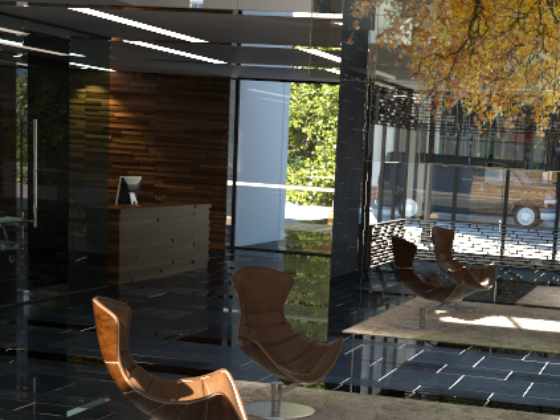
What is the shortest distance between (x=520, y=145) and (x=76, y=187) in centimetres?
615

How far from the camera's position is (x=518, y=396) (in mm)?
8258

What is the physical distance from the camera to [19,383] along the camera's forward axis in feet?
26.5

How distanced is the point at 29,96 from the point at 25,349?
3.42 m

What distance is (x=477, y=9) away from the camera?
26.9ft

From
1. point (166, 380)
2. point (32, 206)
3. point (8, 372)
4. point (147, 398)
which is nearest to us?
point (147, 398)

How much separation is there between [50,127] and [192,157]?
285 inches

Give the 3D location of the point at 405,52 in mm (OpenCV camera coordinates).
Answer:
(913, -1118, 8385)

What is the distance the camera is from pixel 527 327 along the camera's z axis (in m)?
9.05

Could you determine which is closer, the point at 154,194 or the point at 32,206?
the point at 32,206

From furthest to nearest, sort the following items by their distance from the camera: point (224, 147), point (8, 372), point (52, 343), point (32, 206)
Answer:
point (224, 147) > point (32, 206) > point (52, 343) > point (8, 372)

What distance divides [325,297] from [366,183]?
433 centimetres

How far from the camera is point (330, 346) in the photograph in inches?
290

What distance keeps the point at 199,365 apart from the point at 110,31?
4865 millimetres

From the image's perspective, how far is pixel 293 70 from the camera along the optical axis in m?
16.8

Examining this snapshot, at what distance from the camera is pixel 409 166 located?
934cm

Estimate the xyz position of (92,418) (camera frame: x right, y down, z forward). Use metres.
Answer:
(-1.16, 1.29, 7.14)

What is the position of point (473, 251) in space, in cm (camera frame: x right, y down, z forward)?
(156, 33, 918)

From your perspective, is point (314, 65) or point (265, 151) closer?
point (314, 65)

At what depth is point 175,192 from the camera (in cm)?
1967

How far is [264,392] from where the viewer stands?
26.3 ft

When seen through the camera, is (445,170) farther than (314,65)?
Yes

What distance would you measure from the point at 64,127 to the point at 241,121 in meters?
7.21
